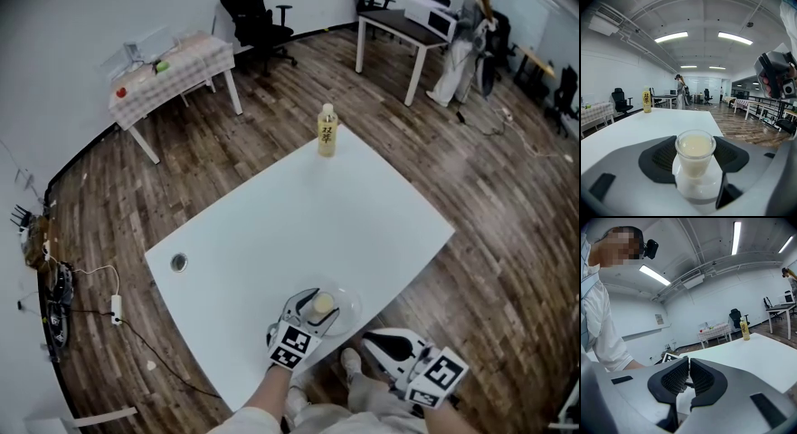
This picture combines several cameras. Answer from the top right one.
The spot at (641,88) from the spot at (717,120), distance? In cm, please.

363.3 cm

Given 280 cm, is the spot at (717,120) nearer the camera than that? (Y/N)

Y

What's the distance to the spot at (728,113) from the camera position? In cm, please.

268.9 cm

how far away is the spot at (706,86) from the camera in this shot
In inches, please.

207.7 in

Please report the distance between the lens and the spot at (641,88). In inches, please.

105.5 in

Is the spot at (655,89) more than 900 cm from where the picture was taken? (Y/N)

N

